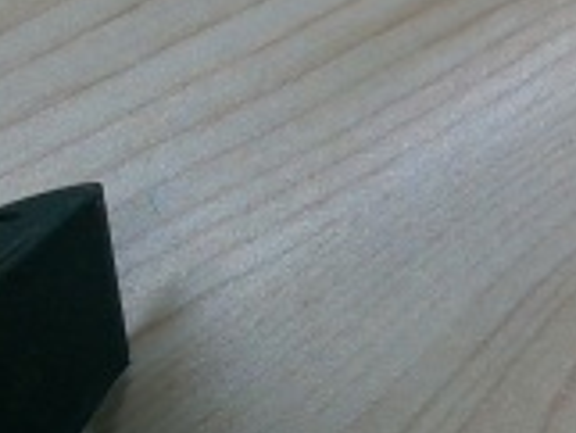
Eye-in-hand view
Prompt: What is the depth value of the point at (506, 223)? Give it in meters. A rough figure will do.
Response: about 0.11 meters

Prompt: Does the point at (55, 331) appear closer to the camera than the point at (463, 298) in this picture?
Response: yes

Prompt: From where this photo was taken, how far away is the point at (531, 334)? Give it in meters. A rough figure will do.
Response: about 0.10 meters

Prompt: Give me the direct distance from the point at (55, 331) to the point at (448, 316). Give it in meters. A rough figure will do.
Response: about 0.05 meters

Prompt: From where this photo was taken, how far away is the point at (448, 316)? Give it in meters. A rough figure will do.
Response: about 0.10 meters

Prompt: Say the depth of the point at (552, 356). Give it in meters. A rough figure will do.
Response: about 0.10 meters

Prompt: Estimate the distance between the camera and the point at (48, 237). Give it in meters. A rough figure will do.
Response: about 0.07 meters

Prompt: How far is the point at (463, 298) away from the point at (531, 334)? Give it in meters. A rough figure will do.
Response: about 0.01 meters

